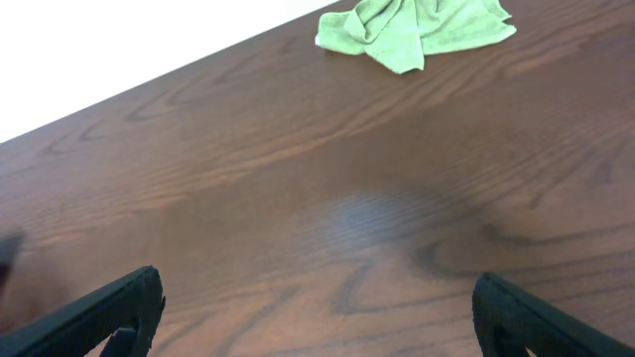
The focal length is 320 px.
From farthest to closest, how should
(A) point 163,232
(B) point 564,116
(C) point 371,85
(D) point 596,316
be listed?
(C) point 371,85 → (A) point 163,232 → (B) point 564,116 → (D) point 596,316

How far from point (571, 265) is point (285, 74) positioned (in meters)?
0.472

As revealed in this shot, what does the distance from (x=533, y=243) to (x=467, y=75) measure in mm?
246

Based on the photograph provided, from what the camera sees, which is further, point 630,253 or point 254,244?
point 254,244

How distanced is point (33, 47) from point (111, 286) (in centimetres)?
78.8

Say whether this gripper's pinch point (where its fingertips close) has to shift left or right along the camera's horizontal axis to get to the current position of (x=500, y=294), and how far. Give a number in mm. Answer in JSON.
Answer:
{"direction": "right", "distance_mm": 47}

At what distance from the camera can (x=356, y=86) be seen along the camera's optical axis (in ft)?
1.628

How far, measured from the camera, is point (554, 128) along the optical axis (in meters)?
0.367

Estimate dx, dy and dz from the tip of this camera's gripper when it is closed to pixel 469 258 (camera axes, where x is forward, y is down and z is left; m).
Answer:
(0.225, 0.046, -0.155)

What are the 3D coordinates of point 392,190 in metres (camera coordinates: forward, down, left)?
(0.384, 0.016, -0.093)

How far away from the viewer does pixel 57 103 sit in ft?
2.313

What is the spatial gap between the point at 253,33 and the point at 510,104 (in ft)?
1.663

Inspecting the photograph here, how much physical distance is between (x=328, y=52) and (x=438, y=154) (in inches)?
11.22

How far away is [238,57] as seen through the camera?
25.13 inches

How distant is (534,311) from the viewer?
0.069 meters

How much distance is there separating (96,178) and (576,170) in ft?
2.279

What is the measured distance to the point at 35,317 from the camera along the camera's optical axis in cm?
43.4

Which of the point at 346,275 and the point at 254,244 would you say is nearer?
the point at 346,275

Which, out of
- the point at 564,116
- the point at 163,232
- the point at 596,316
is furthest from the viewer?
the point at 163,232

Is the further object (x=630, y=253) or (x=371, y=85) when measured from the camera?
(x=371, y=85)

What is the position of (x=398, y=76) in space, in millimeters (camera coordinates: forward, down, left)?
(483, -151, -126)

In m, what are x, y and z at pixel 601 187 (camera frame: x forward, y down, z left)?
(0.319, 0.011, -0.287)

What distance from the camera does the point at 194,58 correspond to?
0.686 metres

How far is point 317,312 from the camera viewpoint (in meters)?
0.333

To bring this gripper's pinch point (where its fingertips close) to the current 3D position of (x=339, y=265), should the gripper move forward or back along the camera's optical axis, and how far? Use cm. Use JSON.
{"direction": "forward", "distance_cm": 25.9}

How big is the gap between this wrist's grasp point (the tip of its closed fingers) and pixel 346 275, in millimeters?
263

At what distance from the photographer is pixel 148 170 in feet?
1.748
